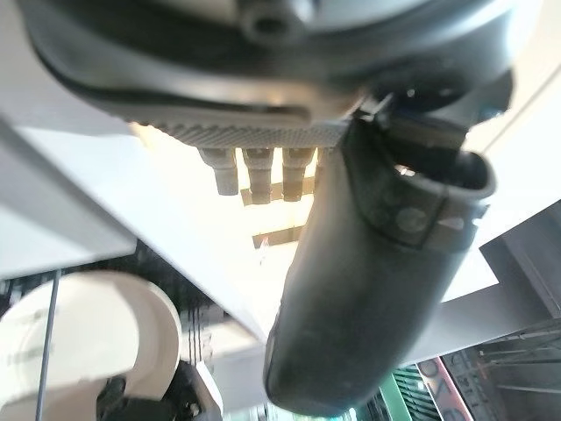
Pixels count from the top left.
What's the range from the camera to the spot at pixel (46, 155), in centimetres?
That's 13 centimetres.
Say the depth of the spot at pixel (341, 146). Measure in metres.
Estimated at 0.06 metres.
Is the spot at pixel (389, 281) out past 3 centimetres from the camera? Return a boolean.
true
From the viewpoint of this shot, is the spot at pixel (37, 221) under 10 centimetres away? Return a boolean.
false
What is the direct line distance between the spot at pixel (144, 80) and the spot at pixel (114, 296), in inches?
Somewhere around 16 inches.
